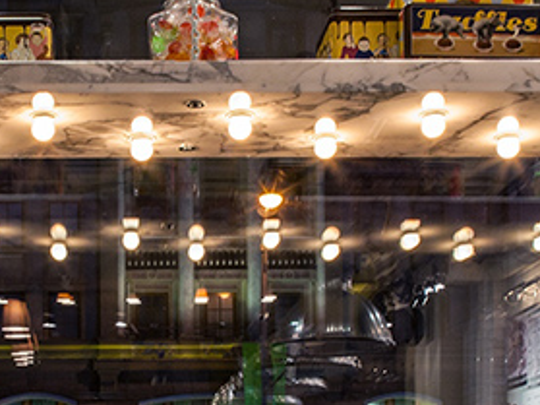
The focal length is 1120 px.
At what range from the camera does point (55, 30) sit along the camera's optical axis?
378 cm

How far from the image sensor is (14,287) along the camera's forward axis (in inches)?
148

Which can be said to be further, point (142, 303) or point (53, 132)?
point (142, 303)

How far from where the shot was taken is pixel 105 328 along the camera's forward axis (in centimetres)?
378

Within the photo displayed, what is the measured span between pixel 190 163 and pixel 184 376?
2.37 ft

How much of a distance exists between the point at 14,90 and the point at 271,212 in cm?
143

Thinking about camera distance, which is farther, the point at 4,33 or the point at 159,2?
the point at 159,2

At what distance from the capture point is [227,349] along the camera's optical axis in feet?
12.5

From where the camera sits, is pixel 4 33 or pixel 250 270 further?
pixel 250 270

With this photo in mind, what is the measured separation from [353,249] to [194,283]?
1.82 ft

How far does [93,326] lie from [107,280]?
165 millimetres

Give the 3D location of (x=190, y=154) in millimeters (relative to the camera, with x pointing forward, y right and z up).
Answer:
(3081, -221, 134)

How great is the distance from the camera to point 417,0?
2.80m

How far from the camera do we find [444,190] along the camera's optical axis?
3.87m

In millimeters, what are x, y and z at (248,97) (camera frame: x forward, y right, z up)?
(2633, -52, 246)

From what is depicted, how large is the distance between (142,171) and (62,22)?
581 mm

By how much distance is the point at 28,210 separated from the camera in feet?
12.4

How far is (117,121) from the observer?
2799 millimetres

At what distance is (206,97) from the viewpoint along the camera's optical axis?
2.65 meters

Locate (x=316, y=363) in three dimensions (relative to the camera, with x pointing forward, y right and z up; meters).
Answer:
(3.82, 0.16, -0.55)

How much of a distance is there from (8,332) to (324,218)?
1.15 metres
